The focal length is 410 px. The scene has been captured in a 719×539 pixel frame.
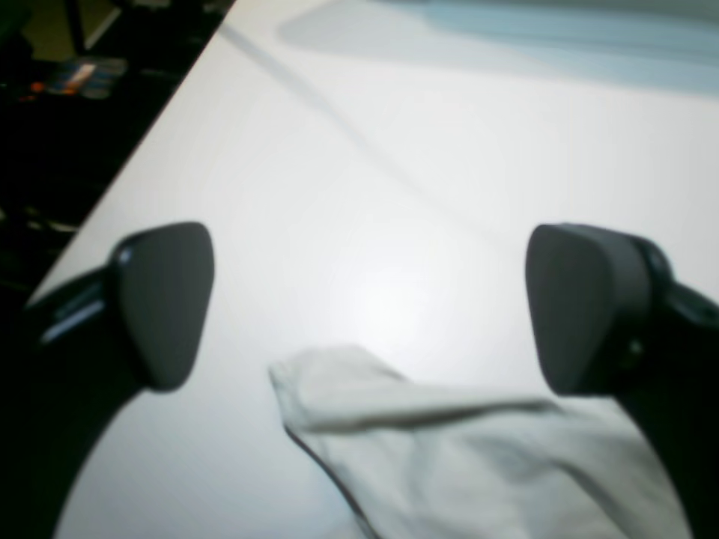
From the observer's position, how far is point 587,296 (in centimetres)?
6.9

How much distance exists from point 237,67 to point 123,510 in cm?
47.1

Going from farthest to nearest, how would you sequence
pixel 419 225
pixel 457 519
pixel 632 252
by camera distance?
pixel 419 225, pixel 457 519, pixel 632 252

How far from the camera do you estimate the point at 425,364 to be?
1.001ft

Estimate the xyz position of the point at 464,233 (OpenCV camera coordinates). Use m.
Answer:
(0.092, -0.031, 0.354)

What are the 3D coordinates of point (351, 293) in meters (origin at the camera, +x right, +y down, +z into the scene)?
(-0.006, 0.020, 0.339)

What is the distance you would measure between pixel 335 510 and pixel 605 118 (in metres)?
0.424

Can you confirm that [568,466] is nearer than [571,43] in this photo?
Yes

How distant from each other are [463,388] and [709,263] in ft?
0.747

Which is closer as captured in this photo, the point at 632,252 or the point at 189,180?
the point at 632,252

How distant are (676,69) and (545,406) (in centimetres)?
39.2

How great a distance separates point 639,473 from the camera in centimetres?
25.0

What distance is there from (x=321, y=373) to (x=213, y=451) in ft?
0.307

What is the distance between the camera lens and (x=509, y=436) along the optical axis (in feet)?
0.903

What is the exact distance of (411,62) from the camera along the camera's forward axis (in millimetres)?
468

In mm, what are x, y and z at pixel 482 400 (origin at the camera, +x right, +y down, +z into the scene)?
(89, 94, 289)

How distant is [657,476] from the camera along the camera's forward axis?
247mm

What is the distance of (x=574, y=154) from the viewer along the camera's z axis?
379 millimetres

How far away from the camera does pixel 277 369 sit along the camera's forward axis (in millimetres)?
316

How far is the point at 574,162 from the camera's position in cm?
37.5

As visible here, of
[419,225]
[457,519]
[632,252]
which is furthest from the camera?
[419,225]

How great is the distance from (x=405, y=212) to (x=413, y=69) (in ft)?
0.645

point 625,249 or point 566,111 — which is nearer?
point 625,249
